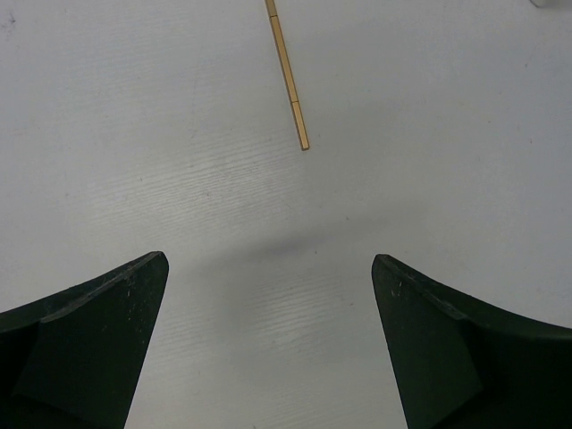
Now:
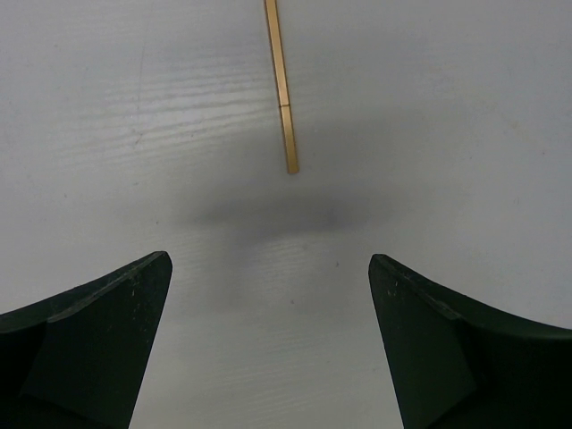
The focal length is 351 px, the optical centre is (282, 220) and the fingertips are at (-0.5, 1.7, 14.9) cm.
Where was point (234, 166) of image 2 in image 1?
[262, 148]
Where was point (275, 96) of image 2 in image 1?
[287, 96]
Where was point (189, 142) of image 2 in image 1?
[229, 134]
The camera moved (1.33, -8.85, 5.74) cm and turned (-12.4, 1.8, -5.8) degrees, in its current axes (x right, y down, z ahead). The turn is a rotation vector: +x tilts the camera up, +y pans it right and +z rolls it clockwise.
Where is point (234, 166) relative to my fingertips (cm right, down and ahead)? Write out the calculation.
Same point in image 1: (262, 148)
Lens distortion: small
With the camera's turn undone = (262, 148) rotated by (12.4, -1.8, 5.8) degrees = (261, 61)
Shift in y = 61 - 166 = -105 px
Pixels from centre = 61 - 220 = -159 px
Depth = (focal length * move down - pixels from centre * move ahead) / shift = (351 * (-8.85) - (-159) * 5.74) / (-105) = (-3106.35 - (-912.66)) / (-105) = -2193.69 / (-105) = 20.9 cm
Right of the camera = (x - centre x) * depth / focal length = (234 - 282) * 20.9 / 351 = -2.9 cm
Down from the camera = (y - centre y) * depth / focal length = (166 - 220) * 20.9 / 351 = -3.2 cm
Offset = (right, down, depth) - fingertips = (-2.9, -3.2, 20.9) - (-0.5, 1.7, 14.9) = (-2.4, -4.9, 6.0) cm
Between the fingers? no
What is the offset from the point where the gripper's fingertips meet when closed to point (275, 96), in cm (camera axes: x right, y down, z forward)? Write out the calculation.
Same point in image 1: (287, 96)
Lens distortion: small
With the camera's turn undone = (287, 96) rotated by (12.4, -1.8, 5.8) degrees = (294, 3)
Shift in y = 3 - 96 = -93 px
Pixels from centre = 3 - 220 = -217 px
Depth = (focal length * move down - pixels from centre * move ahead) / shift = (351 * (-8.85) - (-217) * 5.74) / (-93) = (-3106.35 - (-1245.58)) / (-93) = -1860.77 / (-93) = 20.0 cm
Right of the camera = (x - centre x) * depth / focal length = (275 - 282) * 20.0 / 351 = -0.4 cm
Down from the camera = (y - centre y) * depth / focal length = (96 - 220) * 20.0 / 351 = -7.1 cm
Offset = (right, down, depth) - fingertips = (-0.4, -7.1, 20.0) - (-0.5, 1.7, 14.9) = (0.1, -8.8, 5.1) cm
Between the fingers? no
